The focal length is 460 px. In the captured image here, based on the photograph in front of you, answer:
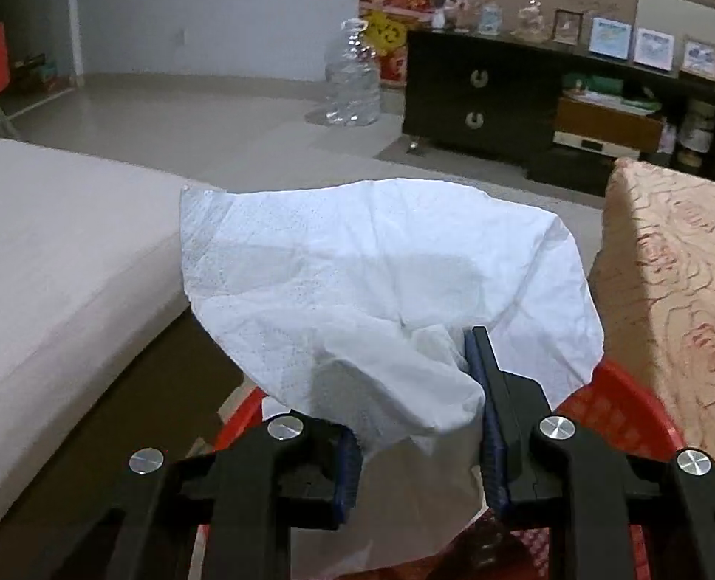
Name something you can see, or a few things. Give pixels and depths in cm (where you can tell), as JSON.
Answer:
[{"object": "large water bottle", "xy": [351, 85]}, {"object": "red perforated basket", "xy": [638, 392], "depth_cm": 19.2}, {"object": "dark TV cabinet", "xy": [490, 97], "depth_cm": 128.2}, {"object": "crumpled white tissue", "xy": [372, 274], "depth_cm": 12.2}]

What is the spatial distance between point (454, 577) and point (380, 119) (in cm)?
178.6

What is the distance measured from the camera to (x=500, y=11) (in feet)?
3.976

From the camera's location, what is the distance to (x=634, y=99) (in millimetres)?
1153

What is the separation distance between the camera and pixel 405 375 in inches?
3.59

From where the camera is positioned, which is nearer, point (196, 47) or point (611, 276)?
point (611, 276)

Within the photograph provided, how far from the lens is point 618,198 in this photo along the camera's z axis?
532 millimetres

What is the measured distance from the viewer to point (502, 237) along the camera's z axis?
0.136 m

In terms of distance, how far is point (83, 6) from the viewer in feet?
7.732

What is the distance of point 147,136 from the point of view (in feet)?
5.838

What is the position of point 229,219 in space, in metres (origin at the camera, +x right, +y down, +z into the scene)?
(-0.037, -0.020, 0.128)

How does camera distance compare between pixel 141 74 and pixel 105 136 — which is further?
pixel 141 74

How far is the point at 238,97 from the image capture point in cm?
213.1

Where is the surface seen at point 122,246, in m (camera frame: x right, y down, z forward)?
(-0.212, -0.033, 0.372)

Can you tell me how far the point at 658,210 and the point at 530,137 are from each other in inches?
37.56

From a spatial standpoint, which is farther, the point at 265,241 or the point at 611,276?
the point at 611,276

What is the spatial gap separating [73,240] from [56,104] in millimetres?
2997

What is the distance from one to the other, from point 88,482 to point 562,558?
0.451m
